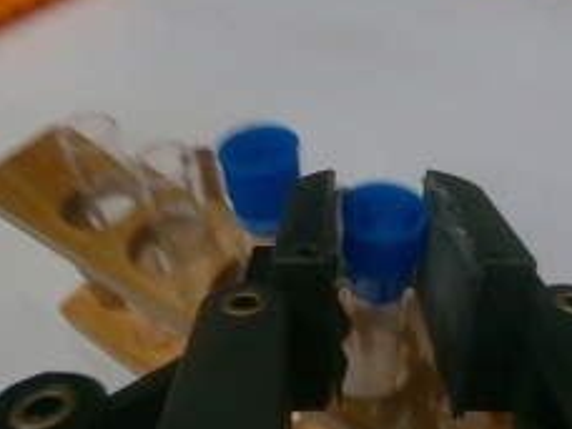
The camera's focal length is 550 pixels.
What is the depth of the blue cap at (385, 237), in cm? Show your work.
True size ≈ 2.0 cm
Edges: (385, 184), (385, 302)
Size in pixels = 302 - 184 = 118 px
Depth = focal length × true size / size in pixels = 550 × 2.0 / 118 = 9.3 cm
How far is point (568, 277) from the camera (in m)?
0.228
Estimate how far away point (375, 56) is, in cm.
36.0
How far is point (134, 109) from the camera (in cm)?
33.9
